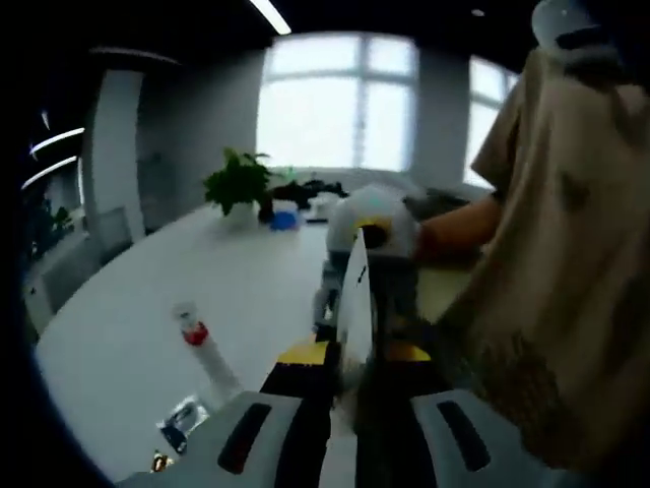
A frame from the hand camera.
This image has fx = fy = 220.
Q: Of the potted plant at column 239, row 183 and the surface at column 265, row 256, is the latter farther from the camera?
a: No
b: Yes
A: a
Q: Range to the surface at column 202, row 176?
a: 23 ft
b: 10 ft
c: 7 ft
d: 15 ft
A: c
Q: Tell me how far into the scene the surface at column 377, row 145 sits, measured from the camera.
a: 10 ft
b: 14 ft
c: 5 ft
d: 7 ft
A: d
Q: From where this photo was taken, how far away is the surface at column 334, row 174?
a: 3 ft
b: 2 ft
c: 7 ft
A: c
